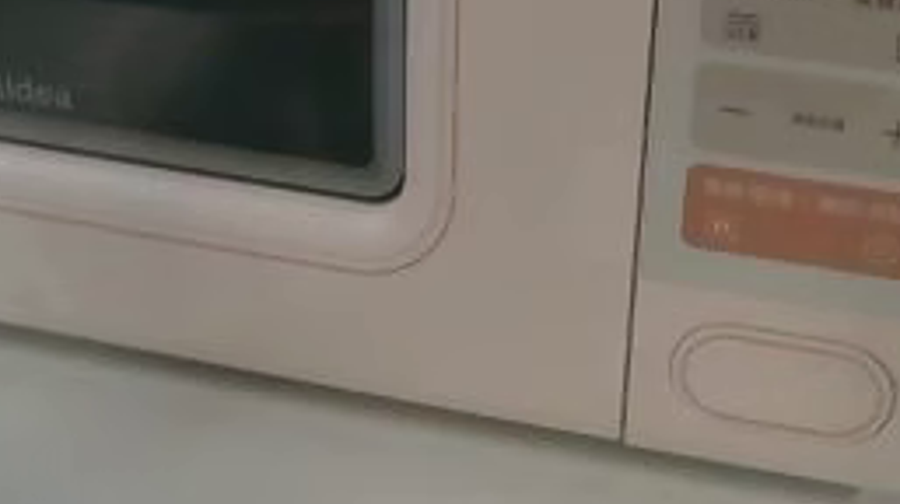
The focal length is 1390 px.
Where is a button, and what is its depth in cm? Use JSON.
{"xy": [751, 376], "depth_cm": 35.6}
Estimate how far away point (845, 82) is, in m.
0.32
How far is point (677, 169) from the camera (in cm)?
33.9
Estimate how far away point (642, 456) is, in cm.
38.9
